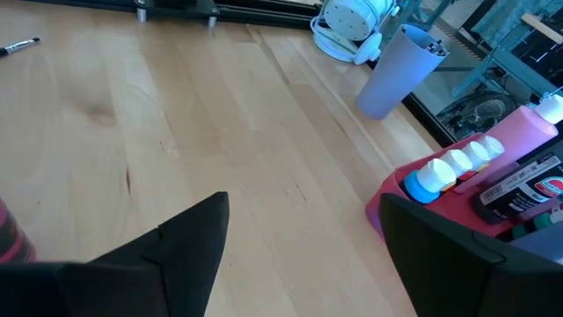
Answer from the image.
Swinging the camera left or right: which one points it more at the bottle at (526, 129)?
right
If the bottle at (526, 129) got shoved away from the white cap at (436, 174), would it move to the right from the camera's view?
yes
